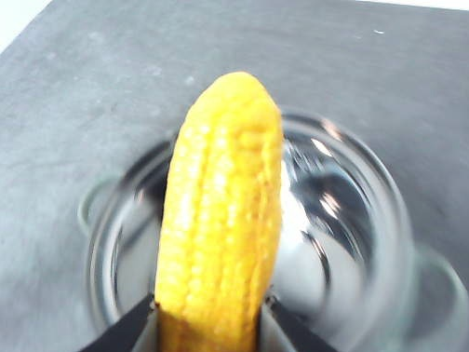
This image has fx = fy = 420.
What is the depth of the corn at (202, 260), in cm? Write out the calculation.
Real size ≈ 3.3 cm
Endpoints: (158, 255), (271, 269)
Size in pixels = sqrt((271 - 158)^2 + (269 - 255)^2) = 114 px
Depth = focal length * real size / size in pixels = 420 * 3.3 / 114 = 12.2 cm
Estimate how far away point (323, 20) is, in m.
0.573
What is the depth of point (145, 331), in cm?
10.3
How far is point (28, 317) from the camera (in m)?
0.481
